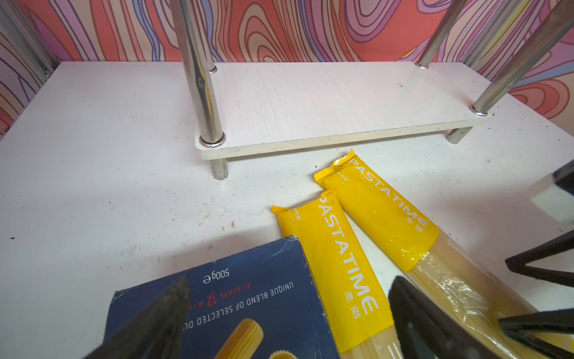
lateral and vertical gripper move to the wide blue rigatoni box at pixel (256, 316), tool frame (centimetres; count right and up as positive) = -2.2, -5.7
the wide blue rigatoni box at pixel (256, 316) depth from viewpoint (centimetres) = 14.0
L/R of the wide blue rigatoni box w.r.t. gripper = left
